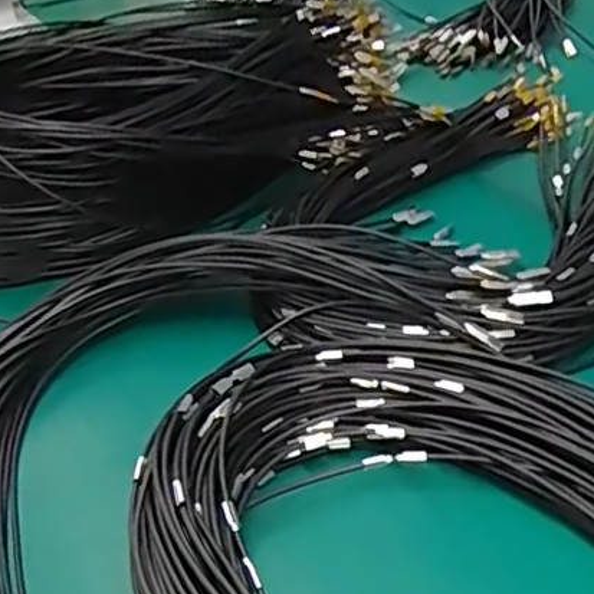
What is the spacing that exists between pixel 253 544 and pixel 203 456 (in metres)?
0.058

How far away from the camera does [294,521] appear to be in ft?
1.496

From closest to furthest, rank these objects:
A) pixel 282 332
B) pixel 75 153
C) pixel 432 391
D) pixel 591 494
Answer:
pixel 591 494 → pixel 432 391 → pixel 282 332 → pixel 75 153

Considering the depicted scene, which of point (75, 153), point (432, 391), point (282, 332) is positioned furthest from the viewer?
point (75, 153)

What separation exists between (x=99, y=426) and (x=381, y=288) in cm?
22.8

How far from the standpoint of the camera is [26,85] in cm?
79.6

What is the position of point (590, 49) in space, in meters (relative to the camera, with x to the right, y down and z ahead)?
(0.357, -0.300, 1.010)

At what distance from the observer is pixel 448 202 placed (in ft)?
2.462

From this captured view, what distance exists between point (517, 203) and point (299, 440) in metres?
0.374

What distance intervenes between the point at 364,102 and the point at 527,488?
1.605 ft

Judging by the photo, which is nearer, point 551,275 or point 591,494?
point 591,494

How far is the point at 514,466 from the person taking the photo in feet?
1.500

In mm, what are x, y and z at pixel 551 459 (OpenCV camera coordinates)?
(144, 92, 456)

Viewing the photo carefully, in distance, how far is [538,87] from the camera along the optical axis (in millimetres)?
877

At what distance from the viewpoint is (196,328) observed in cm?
61.3

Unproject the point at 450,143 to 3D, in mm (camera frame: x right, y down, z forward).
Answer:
(148, -148, 792)

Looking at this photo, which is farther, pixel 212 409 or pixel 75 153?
pixel 75 153

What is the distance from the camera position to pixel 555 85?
0.896 m

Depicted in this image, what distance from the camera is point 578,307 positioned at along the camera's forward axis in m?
0.562

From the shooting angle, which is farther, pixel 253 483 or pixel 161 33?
pixel 161 33

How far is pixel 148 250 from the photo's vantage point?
1.977 feet

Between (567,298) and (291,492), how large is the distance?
24.3 cm

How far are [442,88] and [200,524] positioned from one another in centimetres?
73.2
